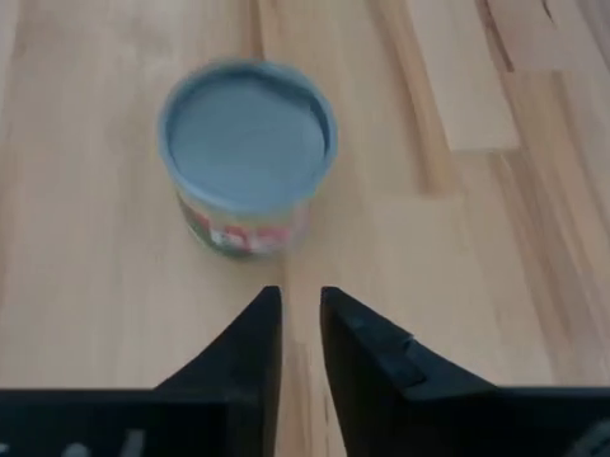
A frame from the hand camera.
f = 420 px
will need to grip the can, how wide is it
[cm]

Around 6.0 centimetres across.

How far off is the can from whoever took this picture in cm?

15.4 centimetres from the camera.

